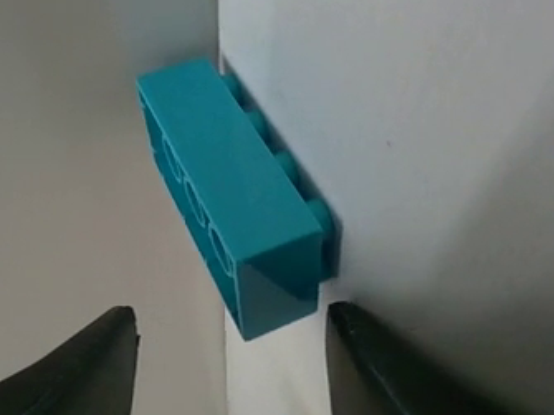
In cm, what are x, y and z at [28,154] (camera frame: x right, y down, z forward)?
(-6.8, -1.4, 17.6)

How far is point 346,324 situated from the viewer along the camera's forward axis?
12.4cm

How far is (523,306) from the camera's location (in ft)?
0.27

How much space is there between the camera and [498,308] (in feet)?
0.29

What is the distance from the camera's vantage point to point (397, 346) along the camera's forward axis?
0.11m

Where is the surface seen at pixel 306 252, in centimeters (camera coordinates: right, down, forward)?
(0.6, 0.9, 13.5)

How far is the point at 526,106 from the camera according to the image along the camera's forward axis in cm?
6.9

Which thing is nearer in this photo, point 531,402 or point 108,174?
point 531,402

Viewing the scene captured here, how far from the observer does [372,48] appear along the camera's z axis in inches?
3.74

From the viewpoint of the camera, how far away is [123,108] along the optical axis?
17.7 centimetres

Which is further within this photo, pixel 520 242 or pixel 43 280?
pixel 43 280

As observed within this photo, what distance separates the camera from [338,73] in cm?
10.9

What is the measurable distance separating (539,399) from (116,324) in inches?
2.98

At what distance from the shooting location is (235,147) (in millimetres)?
146

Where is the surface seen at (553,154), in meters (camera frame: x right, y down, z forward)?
(0.028, -0.005, 0.067)

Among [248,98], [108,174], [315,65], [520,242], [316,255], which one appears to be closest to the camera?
[520,242]

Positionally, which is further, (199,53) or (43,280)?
(43,280)

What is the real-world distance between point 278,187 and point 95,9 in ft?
0.19

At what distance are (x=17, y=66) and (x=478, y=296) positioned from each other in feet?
0.38

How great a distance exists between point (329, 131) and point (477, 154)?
1.75 inches

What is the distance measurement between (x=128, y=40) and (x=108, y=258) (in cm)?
10.6

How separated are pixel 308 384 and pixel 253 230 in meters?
0.10

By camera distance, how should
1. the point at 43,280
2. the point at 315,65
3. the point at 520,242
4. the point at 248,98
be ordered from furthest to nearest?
the point at 43,280 → the point at 248,98 → the point at 315,65 → the point at 520,242
